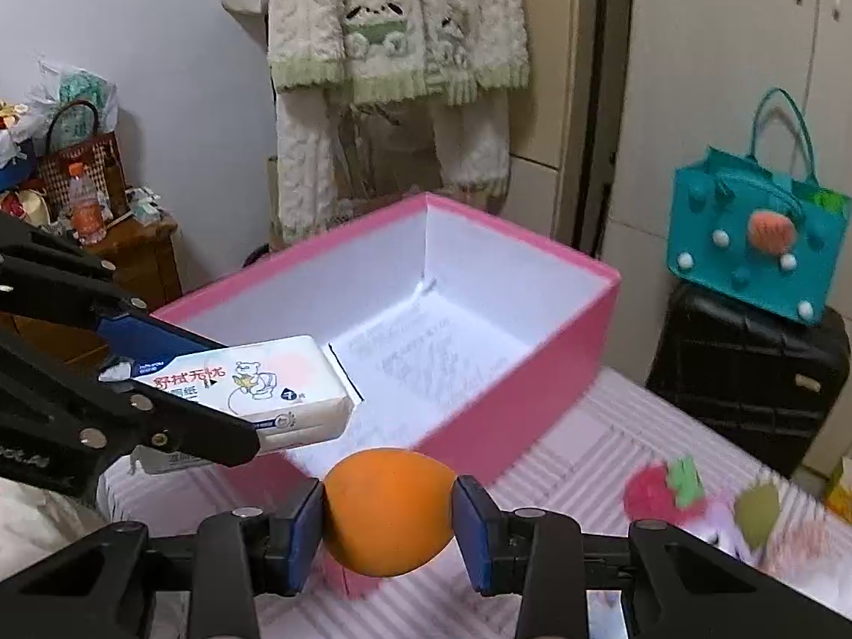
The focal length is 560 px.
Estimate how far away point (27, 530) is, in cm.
60.7
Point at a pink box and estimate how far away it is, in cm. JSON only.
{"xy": [466, 329], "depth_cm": 51.3}
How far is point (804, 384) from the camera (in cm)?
72.1
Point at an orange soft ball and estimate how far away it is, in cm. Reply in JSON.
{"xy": [388, 509], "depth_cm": 14.4}
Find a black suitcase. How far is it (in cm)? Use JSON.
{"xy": [764, 379], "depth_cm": 76.9}
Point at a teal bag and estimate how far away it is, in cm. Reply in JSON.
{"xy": [756, 234], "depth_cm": 68.3}
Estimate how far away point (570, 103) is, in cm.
109.9
